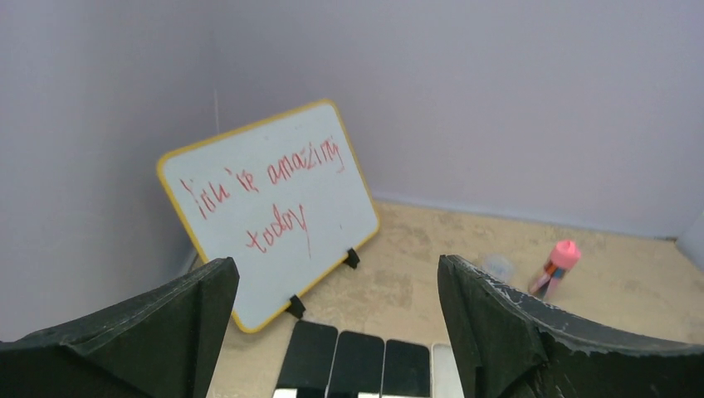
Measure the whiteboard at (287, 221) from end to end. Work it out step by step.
Actual size ≈ 27.6 cm
Opposite edges: (241, 129), (317, 281)
Size in pixels = √((317 − 241)² + (281 − 129)²) = 170 px
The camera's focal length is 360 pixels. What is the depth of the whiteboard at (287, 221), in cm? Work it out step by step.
Distance from the camera = focal length × actual size / size in pixels = 360 × 27.6 / 170 = 58.4 cm
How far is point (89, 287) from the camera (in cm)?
41.3
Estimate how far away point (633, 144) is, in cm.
77.7
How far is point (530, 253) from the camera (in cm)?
78.6
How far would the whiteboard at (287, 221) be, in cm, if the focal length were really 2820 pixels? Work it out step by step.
Distance from the camera = focal length × actual size / size in pixels = 2820 × 27.6 / 170 = 457.8 cm
